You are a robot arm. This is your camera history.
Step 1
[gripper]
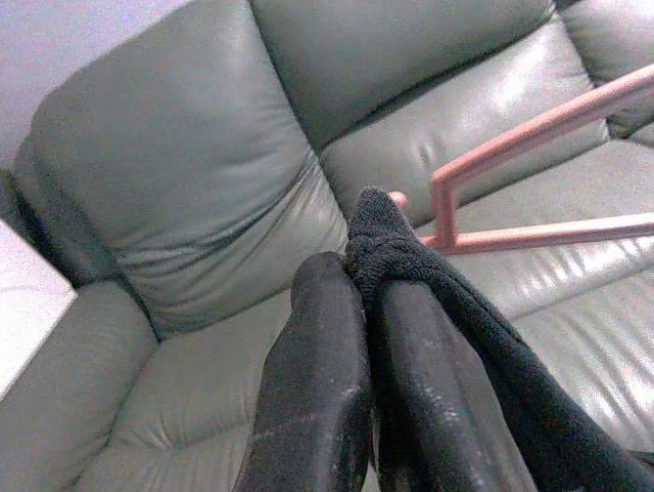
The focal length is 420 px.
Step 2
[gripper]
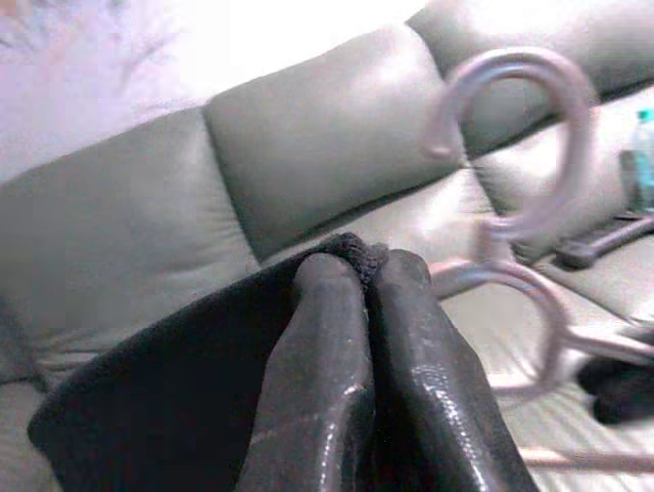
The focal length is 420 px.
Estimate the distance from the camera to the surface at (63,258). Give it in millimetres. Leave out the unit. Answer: 831
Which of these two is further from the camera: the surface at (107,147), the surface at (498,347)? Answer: surface at (107,147)
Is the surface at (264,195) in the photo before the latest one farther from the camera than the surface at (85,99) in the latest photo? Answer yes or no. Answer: No
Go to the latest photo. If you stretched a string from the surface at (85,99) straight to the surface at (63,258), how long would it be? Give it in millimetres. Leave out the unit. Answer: 413
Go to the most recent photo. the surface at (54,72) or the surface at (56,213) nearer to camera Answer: surface at (56,213)
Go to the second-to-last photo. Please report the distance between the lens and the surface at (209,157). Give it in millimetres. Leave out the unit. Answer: 818
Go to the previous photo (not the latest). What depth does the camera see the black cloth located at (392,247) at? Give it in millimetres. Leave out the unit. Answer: 82
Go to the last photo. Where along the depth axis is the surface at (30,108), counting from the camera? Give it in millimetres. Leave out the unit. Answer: 988
